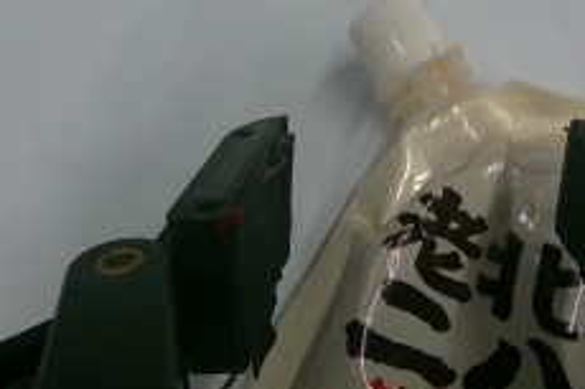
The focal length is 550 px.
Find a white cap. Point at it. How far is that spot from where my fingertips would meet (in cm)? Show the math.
Where the fingertips would meet: pixel (426, 174), depth: about 11.2 cm
White cap: pixel (398, 34), depth: about 11.0 cm
Ahead = object depth - fingertip depth = 11.0 - 11.2 = -0.2 cm
Right of the fingertips: about -0.6 cm
Down from the fingertips: about -2.8 cm
Distance = sqrt(ahead^2 + right^2 + down^2) = sqrt((-0.2)^2 + (-0.6)^2 + (-2.8)^2) = 2.9 cm
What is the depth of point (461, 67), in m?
0.114
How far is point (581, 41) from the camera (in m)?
0.137
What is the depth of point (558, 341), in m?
0.098
